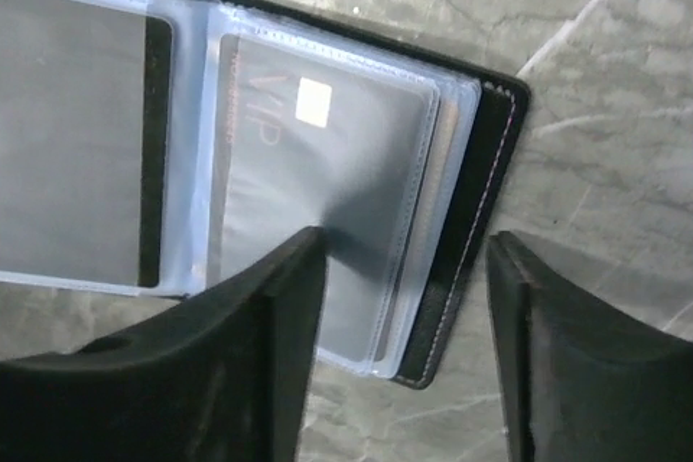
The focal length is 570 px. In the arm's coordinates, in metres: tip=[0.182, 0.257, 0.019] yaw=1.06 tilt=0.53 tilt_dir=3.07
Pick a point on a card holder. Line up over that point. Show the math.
Card holder: at (443, 223)
Where the gripper would land: (422, 223)
Offset right in the image ≈ 0.005 m
Offset up in the image ≈ 0.001 m
Image right, in the arm's axes = (cos(yaw), sin(yaw)) = (cos(1.06), sin(1.06)) = (0.489, 0.872)
Image up, in the arm's axes = (-sin(yaw), cos(yaw)) = (-0.872, 0.489)
Move = offset right × image right + offset up × image up = 0.005 × (0.489, 0.872) + 0.001 × (-0.872, 0.489) = (0.002, 0.005) m
Goal = tip + move = (0.182, 0.257) + (0.002, 0.005) = (0.184, 0.262) m
Distance to move = √(0.002² + 0.005²) = 0.005 m
Lined up before moving (within 0.02 m)? 0.005 < 0.02, so yes
